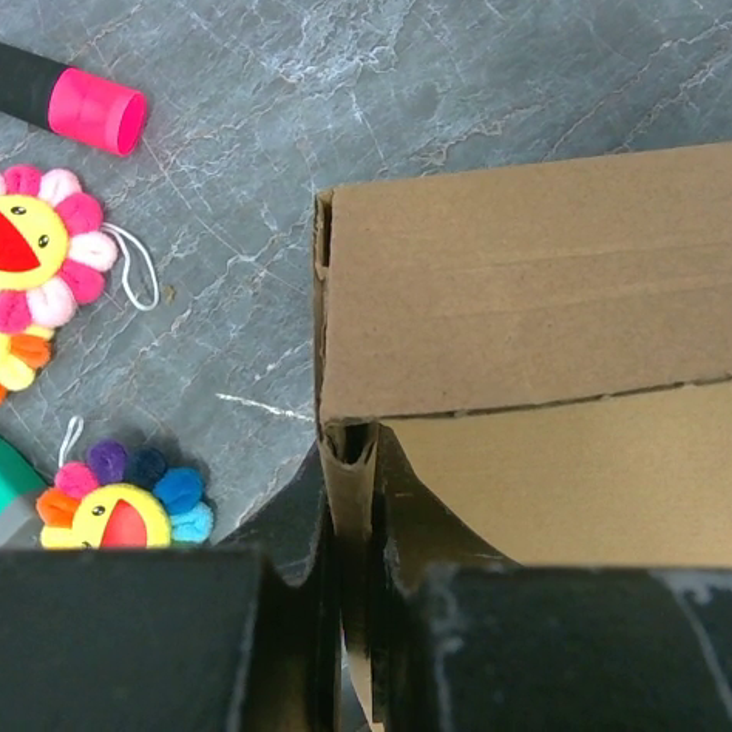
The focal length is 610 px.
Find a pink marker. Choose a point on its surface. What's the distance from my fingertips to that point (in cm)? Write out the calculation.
Where the fingertips would meet: pixel (358, 439), depth ≈ 14.9 cm
Pink marker: pixel (33, 87), depth ≈ 23.9 cm
Forward = object depth - fingertip depth = 23.9 - 14.9 = 9.0 cm
Right of the fingertips ≈ -13.1 cm
Down from the fingertips ≈ -12.9 cm
Distance = √(forward² + right² + down²) = √(9.0² + (-13.1)² + (-12.9)²) = 20.5 cm
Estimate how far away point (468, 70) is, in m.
0.228
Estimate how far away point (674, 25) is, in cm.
21.6
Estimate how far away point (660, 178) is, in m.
0.095
